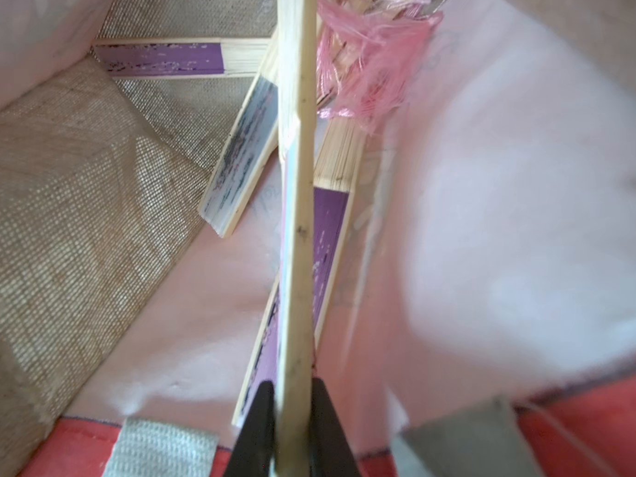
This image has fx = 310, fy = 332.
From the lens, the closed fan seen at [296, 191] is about 9.5 centimetres away.
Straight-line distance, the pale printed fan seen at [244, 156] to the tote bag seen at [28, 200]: 12.7 centimetres.
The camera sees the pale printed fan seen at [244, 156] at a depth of 21.9 centimetres.
